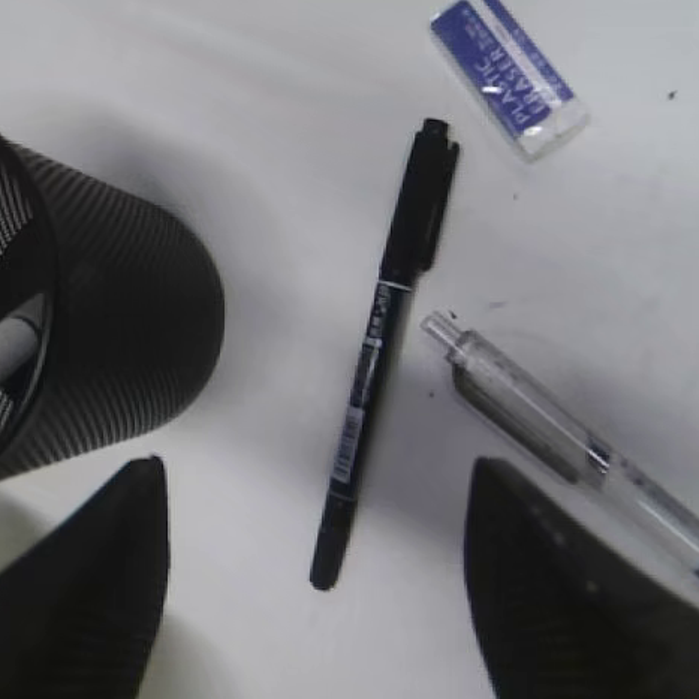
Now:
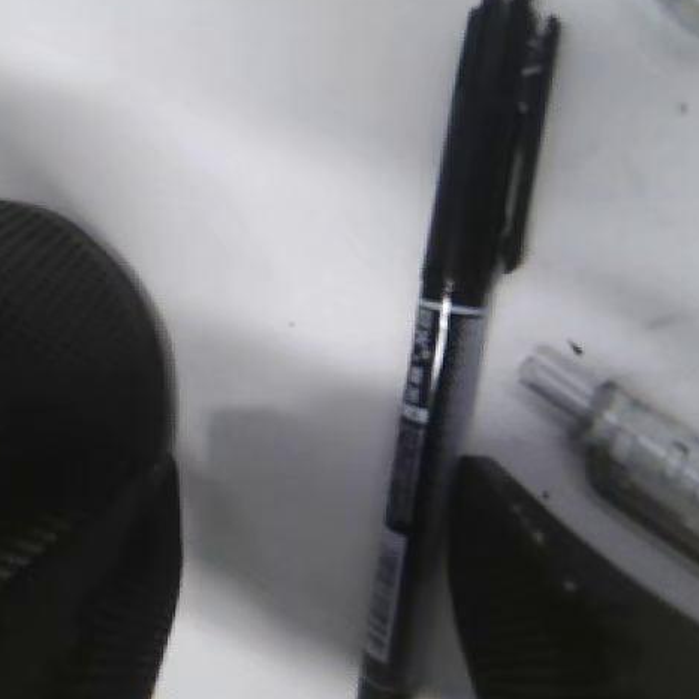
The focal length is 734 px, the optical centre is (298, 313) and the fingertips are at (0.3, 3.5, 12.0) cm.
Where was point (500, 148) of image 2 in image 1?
[425, 205]
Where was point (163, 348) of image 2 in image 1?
[223, 292]
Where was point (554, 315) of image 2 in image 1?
[445, 295]
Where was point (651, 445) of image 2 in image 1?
[484, 363]
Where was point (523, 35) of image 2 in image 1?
[441, 150]
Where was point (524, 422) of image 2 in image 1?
[424, 351]
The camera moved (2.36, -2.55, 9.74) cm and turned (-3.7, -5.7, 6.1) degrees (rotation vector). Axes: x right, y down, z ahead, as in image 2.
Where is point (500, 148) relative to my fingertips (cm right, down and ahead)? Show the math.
Same point in image 1: (425, 205)
Lens distortion: small, but the point shifts too little to triangulate reliably
Estimated depth: about 11.1 cm
Right of the camera = (x - centre x) * depth / focal length = (500 - 298) * 11.1 / 734 = 3.1 cm
Down from the camera = (y - centre y) * depth / focal length = (148 - 313) * 11.1 / 734 = -2.5 cm
Offset = (right, down, depth) - fingertips = (3.1, -2.5, 11.1) - (0.3, 3.5, 12.0) = (2.8, -6.0, -0.9) cm
Would closing now pinch that exact spot? no
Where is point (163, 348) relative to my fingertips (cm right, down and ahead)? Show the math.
Same point in image 1: (223, 292)
Lens distortion: small
Corrected for the turn = (223, 292) rotated by (3.7, 5.7, -6.1) degrees = (292, 249)
Disparity in x = 292 - 163 = 129 px
Pixels from centre = 292 - 298 = -6 px
Depth = (focal length * move right - pixels from centre * move ahead) / disparity = (734 * 2.36 - (-6) * 9.74) / 129 = (1732.24 - (-58.44)) / 129 = 1790.68 / 129 = 13.9 cm
Right of the camera = (x - centre x) * depth / focal length = (163 - 298) * 13.9 / 734 = -2.6 cm
Down from the camera = (y - centre y) * depth / focal length = (348 - 313) * 13.9 / 734 = 0.7 cm
Offset = (right, down, depth) - fingertips = (-2.6, 0.7, 13.9) - (0.3, 3.5, 12.0) = (-2.9, -2.8, 1.9) cm
Would closing now pinch that exact spot? no
